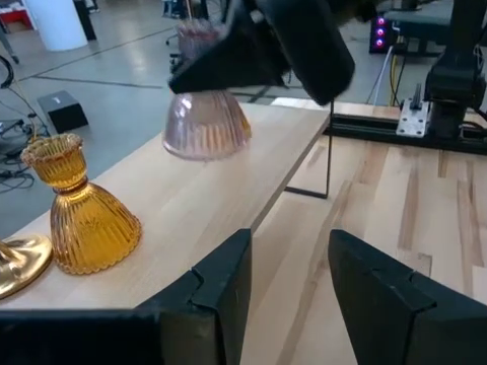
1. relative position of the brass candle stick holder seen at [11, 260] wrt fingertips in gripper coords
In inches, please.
7.8 inches left, 3.2 inches down, 4.5 inches forward.
